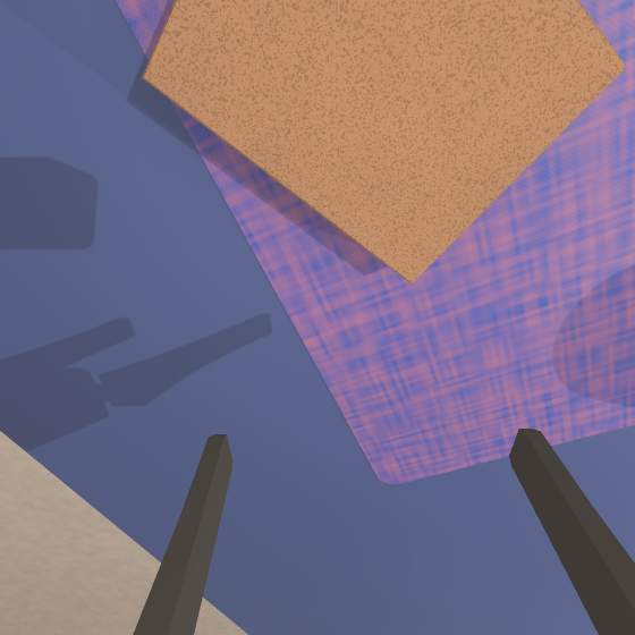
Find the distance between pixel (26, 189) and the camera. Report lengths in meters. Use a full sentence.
The camera is separated from pixel (26, 189) by 0.164 m.
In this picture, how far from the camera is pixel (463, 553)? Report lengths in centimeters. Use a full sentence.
The estimated depth of pixel (463, 553) from the camera is 32.1 cm.
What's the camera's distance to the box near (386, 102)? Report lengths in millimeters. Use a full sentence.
From where the picture was taken, the box near (386, 102) is about 122 mm away.
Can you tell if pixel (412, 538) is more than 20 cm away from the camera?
yep
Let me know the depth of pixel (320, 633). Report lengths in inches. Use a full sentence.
The z-distance from the camera to pixel (320, 633) is 16.1 in.
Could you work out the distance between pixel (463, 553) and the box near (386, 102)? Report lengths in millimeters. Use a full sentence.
The straight-line distance between pixel (463, 553) and the box near (386, 102) is 359 mm.
